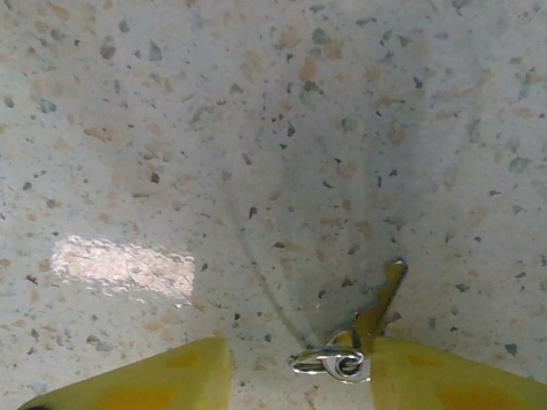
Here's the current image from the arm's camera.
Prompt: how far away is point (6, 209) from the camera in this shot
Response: 10.4 centimetres

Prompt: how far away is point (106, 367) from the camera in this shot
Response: 11.1 centimetres

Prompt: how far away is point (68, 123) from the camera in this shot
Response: 9.7 centimetres

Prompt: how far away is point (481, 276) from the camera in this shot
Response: 9.1 centimetres

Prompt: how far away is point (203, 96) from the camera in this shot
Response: 9.1 centimetres

